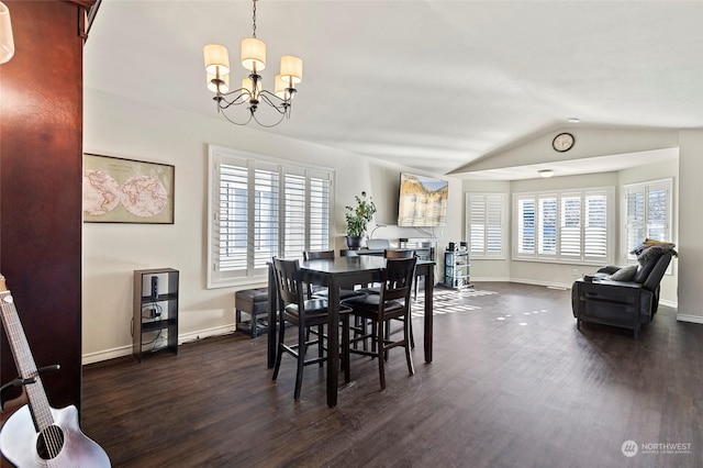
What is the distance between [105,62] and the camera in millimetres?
2881

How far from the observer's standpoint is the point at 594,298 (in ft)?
14.4

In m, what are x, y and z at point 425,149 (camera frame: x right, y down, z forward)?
(1.27, -1.44, 5.99)

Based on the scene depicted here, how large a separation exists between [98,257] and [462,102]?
173 inches

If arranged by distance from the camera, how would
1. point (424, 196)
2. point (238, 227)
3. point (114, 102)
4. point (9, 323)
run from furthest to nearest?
point (424, 196) → point (238, 227) → point (114, 102) → point (9, 323)

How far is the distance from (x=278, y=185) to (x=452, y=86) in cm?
244

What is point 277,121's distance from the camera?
4.29 m

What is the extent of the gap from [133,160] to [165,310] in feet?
4.99

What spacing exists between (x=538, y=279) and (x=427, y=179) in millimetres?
3631

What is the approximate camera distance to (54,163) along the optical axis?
1.62 metres

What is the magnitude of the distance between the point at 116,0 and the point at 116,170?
59.1 inches

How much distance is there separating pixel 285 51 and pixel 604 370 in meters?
3.96

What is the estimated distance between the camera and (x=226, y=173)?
4113mm

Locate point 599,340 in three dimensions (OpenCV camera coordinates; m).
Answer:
(2.79, 1.19, 3.94)

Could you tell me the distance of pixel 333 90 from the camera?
3.78 m

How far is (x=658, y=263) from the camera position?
13.9 ft

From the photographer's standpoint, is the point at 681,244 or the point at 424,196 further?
the point at 424,196

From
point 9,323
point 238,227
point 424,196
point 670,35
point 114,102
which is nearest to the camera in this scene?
point 9,323

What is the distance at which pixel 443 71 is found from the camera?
3645 millimetres

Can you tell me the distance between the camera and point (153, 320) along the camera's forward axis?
3.42 meters

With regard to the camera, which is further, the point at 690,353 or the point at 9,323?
the point at 690,353

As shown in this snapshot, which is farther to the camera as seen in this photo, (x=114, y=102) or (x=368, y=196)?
(x=368, y=196)

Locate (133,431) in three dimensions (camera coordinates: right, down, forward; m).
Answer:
(-1.32, 1.19, 2.12)
